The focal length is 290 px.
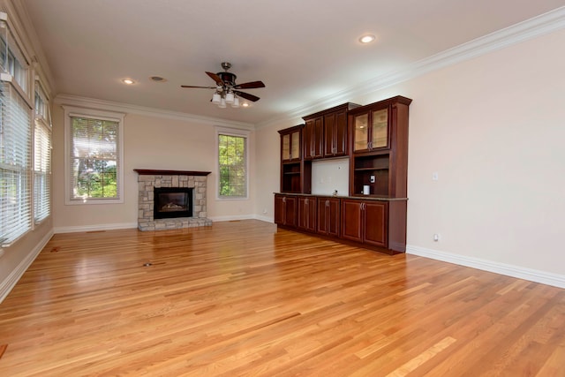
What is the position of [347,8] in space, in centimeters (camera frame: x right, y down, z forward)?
(69, -190, 302)

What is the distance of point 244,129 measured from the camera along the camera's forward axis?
336 inches

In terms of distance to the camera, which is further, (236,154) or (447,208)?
(236,154)

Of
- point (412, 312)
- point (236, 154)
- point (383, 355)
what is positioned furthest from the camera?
point (236, 154)

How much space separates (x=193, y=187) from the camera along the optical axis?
7.47 m

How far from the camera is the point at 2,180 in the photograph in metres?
2.58

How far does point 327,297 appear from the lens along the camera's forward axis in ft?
8.84

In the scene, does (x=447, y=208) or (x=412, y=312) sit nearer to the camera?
(x=412, y=312)

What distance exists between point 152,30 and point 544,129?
15.3ft

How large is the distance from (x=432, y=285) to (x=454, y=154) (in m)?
1.96

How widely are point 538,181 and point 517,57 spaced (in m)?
1.49

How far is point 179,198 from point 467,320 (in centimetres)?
676

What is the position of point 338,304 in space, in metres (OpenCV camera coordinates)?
(0.50, 1.03, 2.55)

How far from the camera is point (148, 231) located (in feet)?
20.7

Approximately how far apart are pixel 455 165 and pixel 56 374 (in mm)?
4584

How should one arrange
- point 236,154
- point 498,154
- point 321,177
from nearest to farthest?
1. point 498,154
2. point 321,177
3. point 236,154

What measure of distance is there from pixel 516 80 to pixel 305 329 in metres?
3.75

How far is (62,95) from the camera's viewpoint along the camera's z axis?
237 inches

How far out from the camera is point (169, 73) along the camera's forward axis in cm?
479

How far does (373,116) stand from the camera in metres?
4.70

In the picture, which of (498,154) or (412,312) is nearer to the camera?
(412,312)

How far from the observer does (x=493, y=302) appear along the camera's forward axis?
2.64 m

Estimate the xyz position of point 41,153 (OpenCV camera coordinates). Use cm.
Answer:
(-373, -55, 442)
